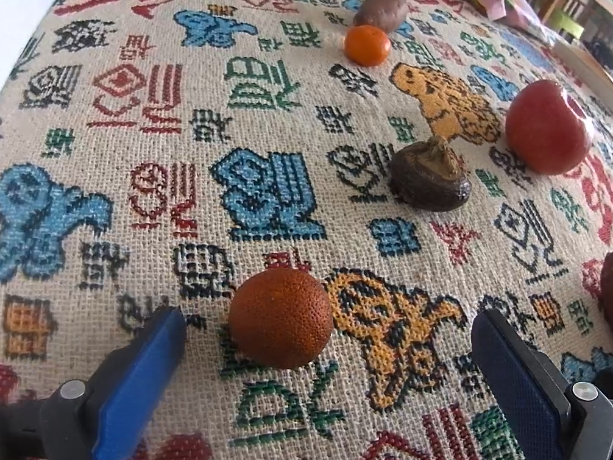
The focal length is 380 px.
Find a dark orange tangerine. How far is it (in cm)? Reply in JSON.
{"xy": [281, 319], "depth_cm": 10.2}
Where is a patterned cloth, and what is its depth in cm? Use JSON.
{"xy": [270, 109], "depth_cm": 19.8}
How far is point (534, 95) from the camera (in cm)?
22.0
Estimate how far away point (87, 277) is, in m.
0.11
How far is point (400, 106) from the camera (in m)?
0.23
